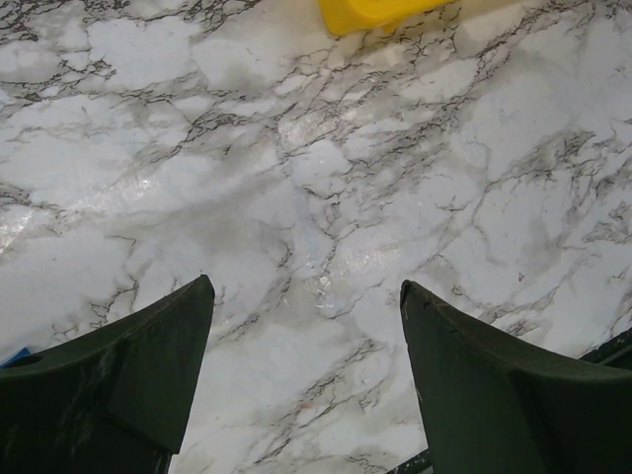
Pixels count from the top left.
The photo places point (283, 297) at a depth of twenty-eight centimetres.
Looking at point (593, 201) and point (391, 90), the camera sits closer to point (391, 90).
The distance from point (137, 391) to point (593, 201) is forty-two centimetres.
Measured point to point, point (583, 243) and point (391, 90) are twenty-four centimetres apart.
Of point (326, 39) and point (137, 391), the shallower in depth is point (137, 391).
